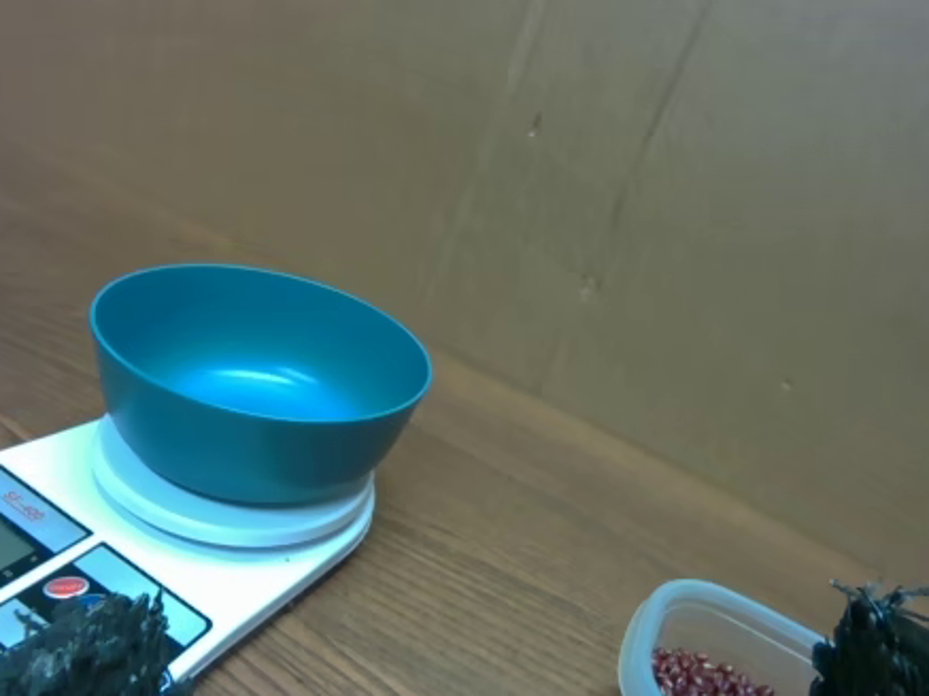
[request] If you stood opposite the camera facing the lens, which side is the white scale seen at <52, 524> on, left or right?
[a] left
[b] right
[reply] b
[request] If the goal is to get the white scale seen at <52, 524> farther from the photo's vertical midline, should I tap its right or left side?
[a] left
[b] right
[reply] b
